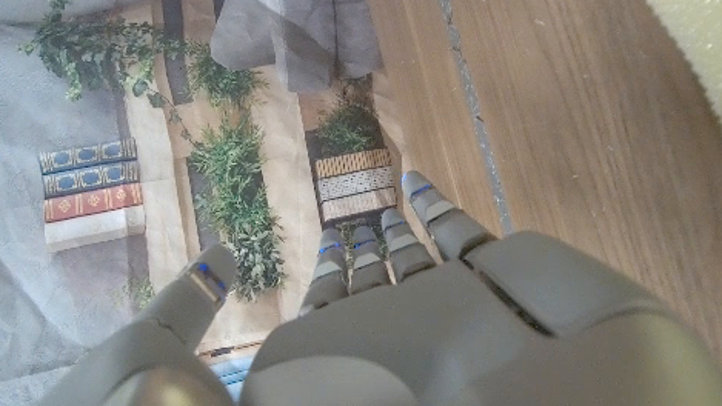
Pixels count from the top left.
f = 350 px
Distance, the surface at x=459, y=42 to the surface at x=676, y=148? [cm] 18.9 cm.
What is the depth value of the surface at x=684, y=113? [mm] 133 mm.
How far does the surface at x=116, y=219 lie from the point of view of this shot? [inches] 19.8 in.
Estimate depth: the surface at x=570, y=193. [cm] 20.7 cm.
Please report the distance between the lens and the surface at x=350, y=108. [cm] 53.7 cm.
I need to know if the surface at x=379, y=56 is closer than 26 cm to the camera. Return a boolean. False
